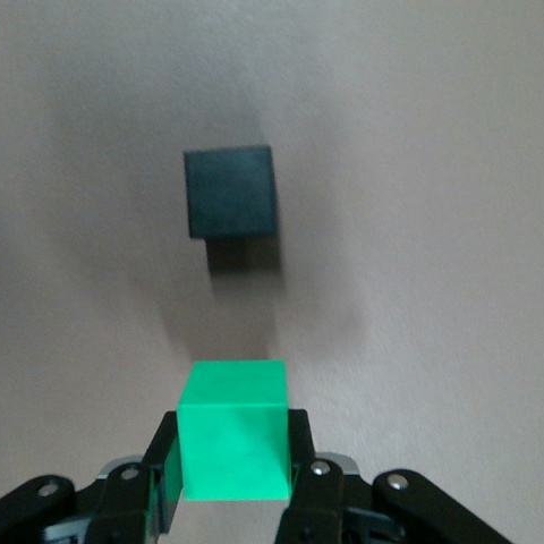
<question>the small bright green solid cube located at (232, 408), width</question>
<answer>roughly 1.3 inches</answer>
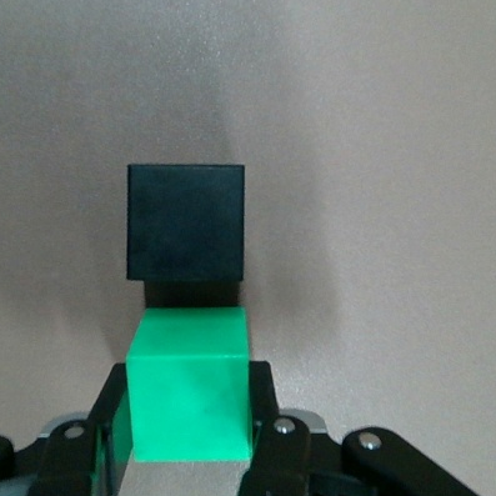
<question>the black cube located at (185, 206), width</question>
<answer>roughly 1.3 inches</answer>
